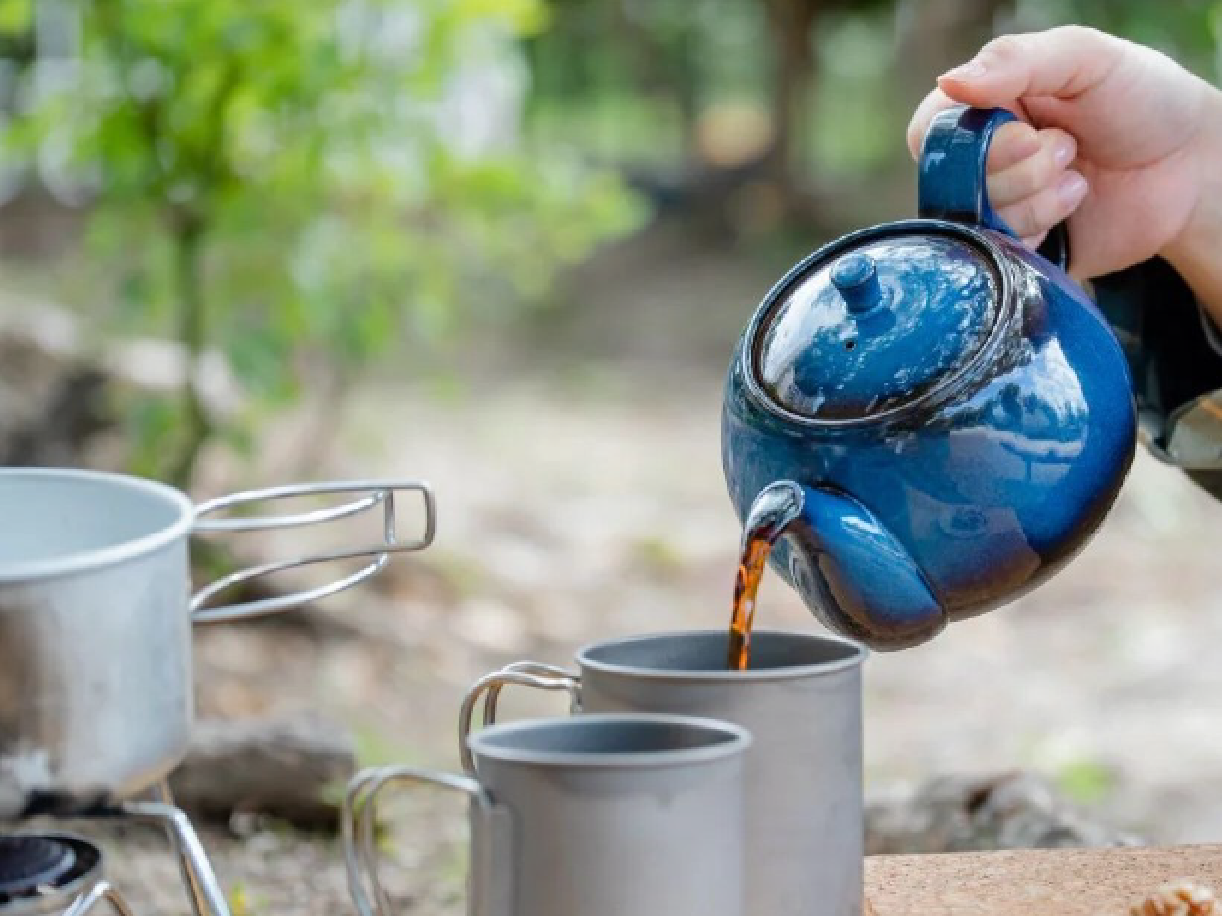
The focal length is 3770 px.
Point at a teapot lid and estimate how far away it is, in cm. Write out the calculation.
Location: (877, 320)
Opposite edges: (758, 382), (996, 261)
Size in pixels = sqrt((996 - 758)^2 + (382 - 261)^2) = 267 px
Real size: about 8.3 cm
Distance from the camera = focal length * real size / size in pixels = 3770 * 8.3 / 267 = 117.2 cm
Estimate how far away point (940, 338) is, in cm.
116.0
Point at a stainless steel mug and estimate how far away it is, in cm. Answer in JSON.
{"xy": [589, 883], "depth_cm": 102.4}
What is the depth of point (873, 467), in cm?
115.2
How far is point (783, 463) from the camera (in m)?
1.17
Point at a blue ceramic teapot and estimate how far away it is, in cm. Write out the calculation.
Location: (926, 410)
Opposite edges: (879, 648), (986, 112)
Size in pixels = sqrt((986 - 879)^2 + (648 - 112)^2) = 547 px
Real size: about 17.0 cm
Distance from the camera = focal length * real size / size in pixels = 3770 * 17.0 / 547 = 117.2 cm
